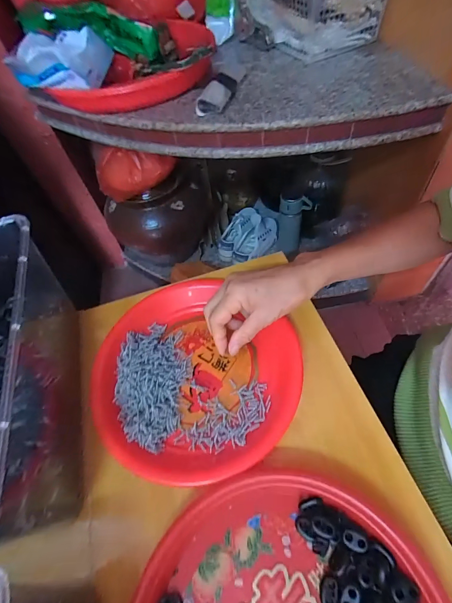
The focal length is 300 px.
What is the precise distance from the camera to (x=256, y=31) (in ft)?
2.06

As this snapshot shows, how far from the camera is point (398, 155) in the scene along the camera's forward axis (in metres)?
0.76

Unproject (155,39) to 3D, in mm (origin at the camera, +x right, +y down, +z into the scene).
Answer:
(-128, -476, 553)

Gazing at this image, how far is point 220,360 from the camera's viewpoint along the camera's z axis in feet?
1.18

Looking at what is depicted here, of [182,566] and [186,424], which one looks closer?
[182,566]

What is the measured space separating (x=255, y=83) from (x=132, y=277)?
0.82m

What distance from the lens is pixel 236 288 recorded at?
30.9 cm

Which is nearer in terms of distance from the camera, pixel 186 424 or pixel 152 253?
pixel 186 424

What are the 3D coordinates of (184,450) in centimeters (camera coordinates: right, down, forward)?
(-4.1, 15.1, 31.2)

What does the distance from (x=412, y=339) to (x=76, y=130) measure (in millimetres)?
757

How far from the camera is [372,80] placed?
525 mm

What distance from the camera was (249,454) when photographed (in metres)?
0.29

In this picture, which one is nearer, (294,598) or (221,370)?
(294,598)

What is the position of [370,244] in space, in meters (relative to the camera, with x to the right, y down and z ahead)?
(0.162, -0.063, 0.332)

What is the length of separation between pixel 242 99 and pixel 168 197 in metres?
0.33

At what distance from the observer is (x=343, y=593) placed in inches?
9.21

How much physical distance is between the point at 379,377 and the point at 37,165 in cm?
96.2

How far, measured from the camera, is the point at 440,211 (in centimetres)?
33.8

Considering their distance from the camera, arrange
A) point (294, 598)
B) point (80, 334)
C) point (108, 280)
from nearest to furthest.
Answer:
point (294, 598)
point (80, 334)
point (108, 280)

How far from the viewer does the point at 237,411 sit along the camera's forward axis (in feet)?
1.07

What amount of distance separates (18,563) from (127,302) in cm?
28.2

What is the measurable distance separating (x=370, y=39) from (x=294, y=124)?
319 mm

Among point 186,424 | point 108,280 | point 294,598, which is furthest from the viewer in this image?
point 108,280
